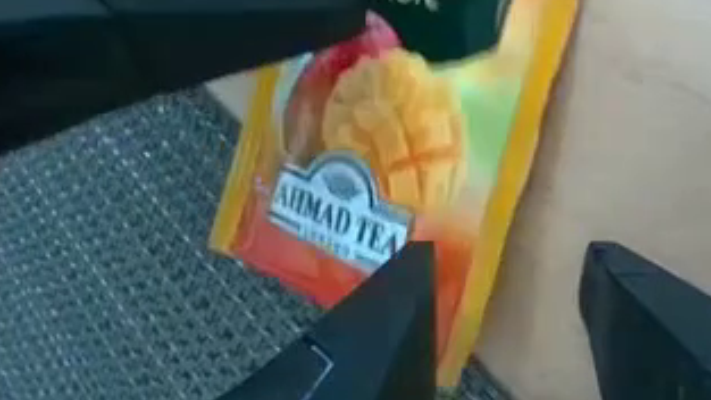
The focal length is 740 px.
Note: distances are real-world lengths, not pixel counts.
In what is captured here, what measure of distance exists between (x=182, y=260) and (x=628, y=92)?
0.385 feet

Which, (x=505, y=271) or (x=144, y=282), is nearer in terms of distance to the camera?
(x=505, y=271)

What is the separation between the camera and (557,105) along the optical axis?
107 millimetres

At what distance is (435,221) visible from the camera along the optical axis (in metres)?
0.12

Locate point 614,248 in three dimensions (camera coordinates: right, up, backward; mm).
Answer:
(36, -7, -100)

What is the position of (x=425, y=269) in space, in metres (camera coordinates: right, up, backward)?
(0.009, -0.009, -0.095)

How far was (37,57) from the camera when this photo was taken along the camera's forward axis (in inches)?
4.41

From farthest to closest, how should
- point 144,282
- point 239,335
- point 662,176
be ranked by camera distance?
1. point 144,282
2. point 239,335
3. point 662,176

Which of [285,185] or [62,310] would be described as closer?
[285,185]

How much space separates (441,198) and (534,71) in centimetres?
2.6

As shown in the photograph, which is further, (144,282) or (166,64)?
(144,282)

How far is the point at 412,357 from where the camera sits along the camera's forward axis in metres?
0.08

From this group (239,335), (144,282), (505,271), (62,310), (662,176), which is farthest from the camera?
(62,310)

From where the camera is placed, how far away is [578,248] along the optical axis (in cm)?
10.8

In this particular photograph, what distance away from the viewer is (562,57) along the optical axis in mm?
105

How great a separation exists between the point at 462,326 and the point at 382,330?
0.05 meters

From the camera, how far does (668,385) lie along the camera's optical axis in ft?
0.25

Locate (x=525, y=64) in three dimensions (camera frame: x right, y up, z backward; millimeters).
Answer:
(26, 20, -109)

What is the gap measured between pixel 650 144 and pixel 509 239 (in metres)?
0.03

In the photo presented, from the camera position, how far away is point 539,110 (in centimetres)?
10.8

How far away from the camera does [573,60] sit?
0.10m

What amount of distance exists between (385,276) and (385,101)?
0.146 ft
